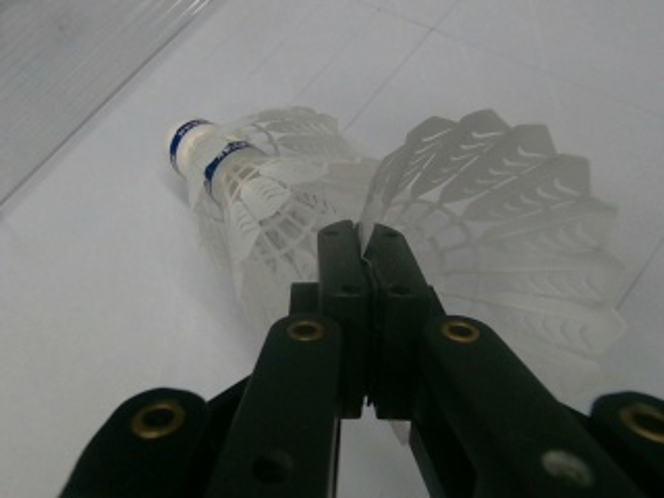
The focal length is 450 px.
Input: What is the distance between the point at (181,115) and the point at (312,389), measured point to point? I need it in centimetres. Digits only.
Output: 19.2
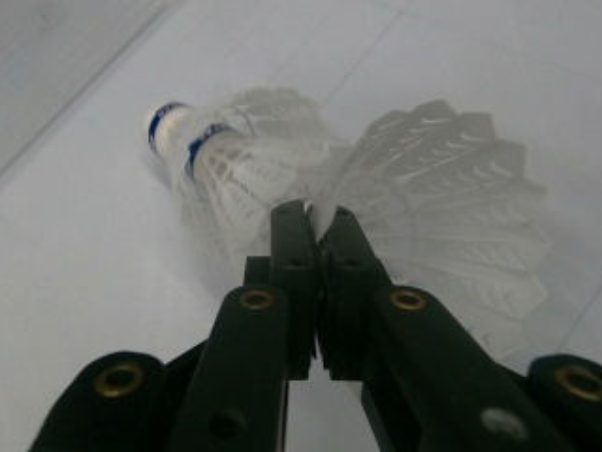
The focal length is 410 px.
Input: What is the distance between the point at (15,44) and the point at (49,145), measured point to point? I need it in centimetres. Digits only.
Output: 9.3
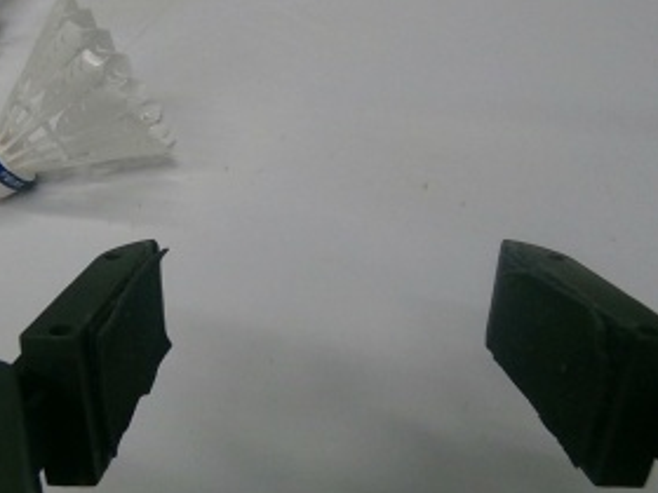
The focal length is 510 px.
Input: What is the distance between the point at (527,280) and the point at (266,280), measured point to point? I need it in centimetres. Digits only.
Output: 8.6
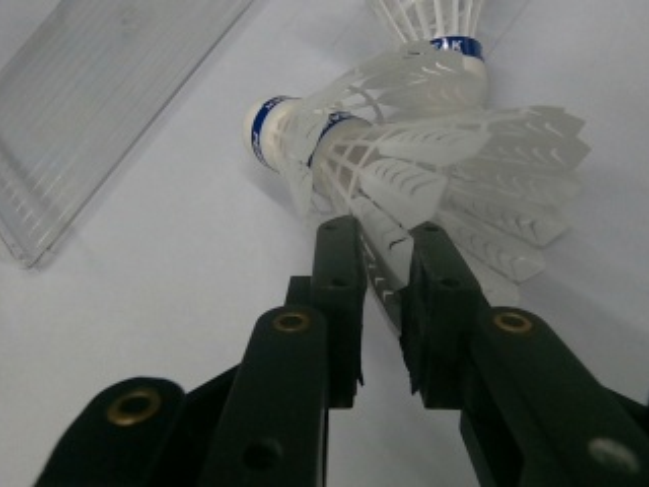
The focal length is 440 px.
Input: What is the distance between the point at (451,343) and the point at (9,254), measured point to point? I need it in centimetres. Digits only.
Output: 22.5
